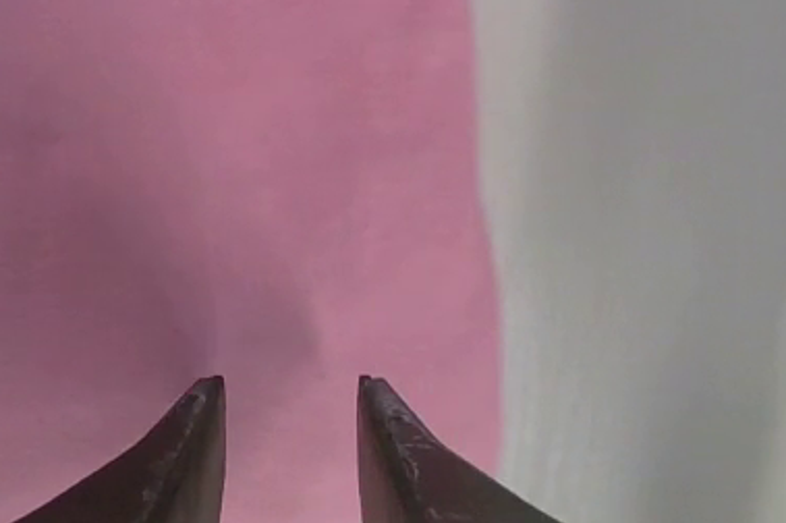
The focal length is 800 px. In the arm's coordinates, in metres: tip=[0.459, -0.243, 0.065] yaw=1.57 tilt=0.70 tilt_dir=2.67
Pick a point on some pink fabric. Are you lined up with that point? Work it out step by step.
Pink fabric: at (50, 108)
Spot straight below the gripper: (225, 332)
Offset right in the image ≈ -0.035 m
Offset up in the image ≈ 0.051 m
Image right, in the arm's axes = (cos(yaw), sin(yaw)) = (cos(1.57), sin(1.57)) = (0.001, 1.000)
Image up, in the arm's axes = (-sin(yaw), cos(yaw)) = (-1.000, 0.001)
Move = offset right · image right + offset up · image up = -0.035 · (0.001, 1.000) + 0.051 · (-1.000, 0.001) = (-0.051, -0.035) m
New position = tip + move = (0.459, -0.243) + (-0.051, -0.035) = (0.408, -0.278) m
Length of the move = √((-0.051)² + (-0.035)²) = 0.062 m
Lined up (within 0.02 m)? 0.062 ≥ 0.02, so no
